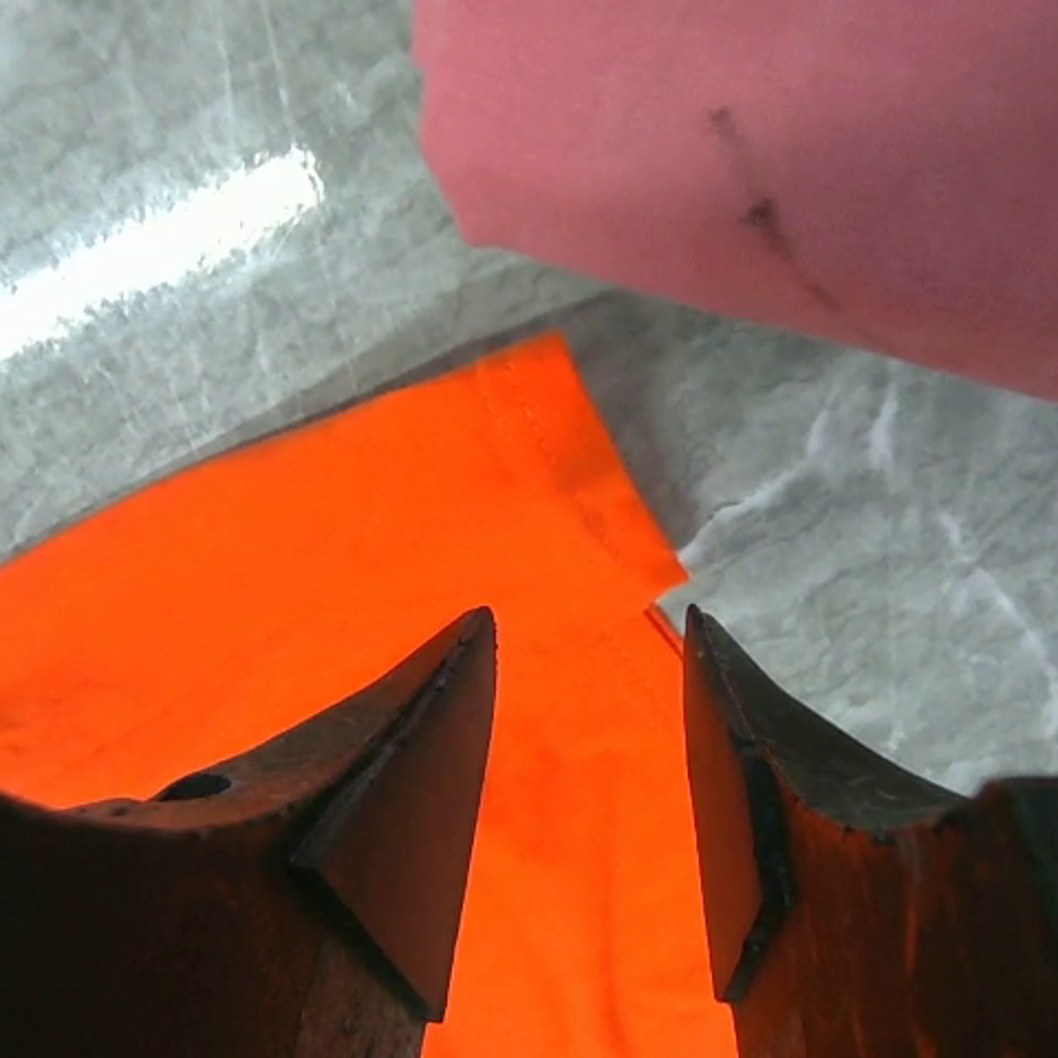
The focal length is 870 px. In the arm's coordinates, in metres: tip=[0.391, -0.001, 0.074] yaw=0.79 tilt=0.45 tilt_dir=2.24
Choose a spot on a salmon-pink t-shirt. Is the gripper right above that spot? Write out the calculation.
Salmon-pink t-shirt: at (887, 177)
Where the gripper would land: (583, 497)
Offset right in the picture ≈ 0.041 m
Offset up in the picture ≈ 0.073 m
Picture right, in the arm's axes = (cos(yaw), sin(yaw)) = (cos(0.79), sin(0.79)) = (0.704, 0.710)
Picture up, in the arm's axes = (-sin(yaw), cos(yaw)) = (-0.710, 0.704)
Move = offset right × picture right + offset up × picture up = 0.041 × (0.704, 0.710) + 0.073 × (-0.710, 0.704) = (-0.023, 0.081) m
New position = tip + move = (0.391, -0.001) + (-0.023, 0.081) = (0.368, 0.080) m
Distance to move = √((-0.023)² + 0.081²) = 0.084 m
Lined up (within 0.02 m)? 0.084 ≥ 0.02, so no
